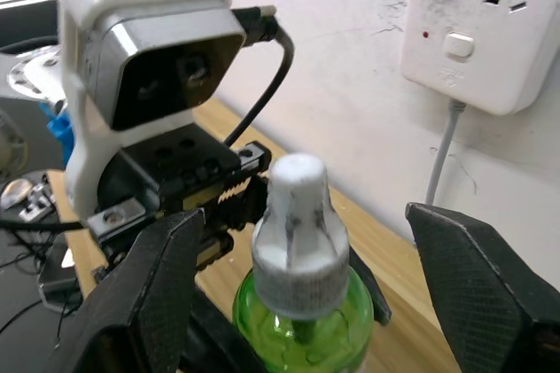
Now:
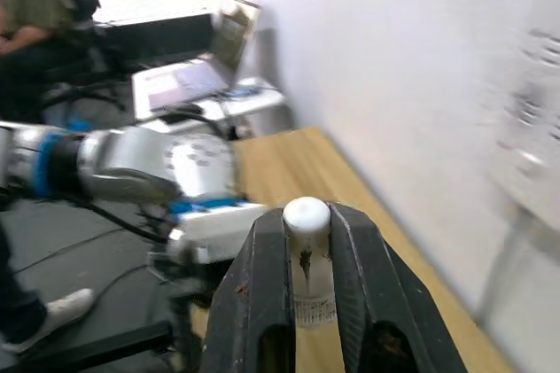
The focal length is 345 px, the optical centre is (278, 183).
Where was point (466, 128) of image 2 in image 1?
[376, 40]
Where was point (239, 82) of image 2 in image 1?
hidden
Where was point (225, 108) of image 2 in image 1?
hidden
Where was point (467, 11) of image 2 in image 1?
out of view
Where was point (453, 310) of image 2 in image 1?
[394, 243]
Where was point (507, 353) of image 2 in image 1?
hidden
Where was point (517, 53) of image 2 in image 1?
out of view
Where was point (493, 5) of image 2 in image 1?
out of view
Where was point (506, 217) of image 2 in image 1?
[434, 126]
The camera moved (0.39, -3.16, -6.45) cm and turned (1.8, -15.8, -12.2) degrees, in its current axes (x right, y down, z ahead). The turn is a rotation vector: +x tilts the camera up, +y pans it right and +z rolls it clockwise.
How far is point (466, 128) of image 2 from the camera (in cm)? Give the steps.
Match in image 1: (376, 40)
Lens distortion: small
With the camera's turn undone = (376, 40) rotated by (-1.8, 15.8, 12.2) degrees = (521, 71)
Parallax in y = 71 - 128 = -57 px
Pixels from centre = 71 - 183 = -112 px
Depth = (focal length * move down - pixels from centre * move ahead) / parallax = (345 * (-3.16) - (-112) * (-6.45)) / (-57) = (-1090.2 - 722.4) / (-57) = -1812.6 / (-57) = 31.8 cm
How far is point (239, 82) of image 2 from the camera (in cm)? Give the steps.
Match in image 1: hidden, so can't triangulate
Depth by eye: about 92.0 cm
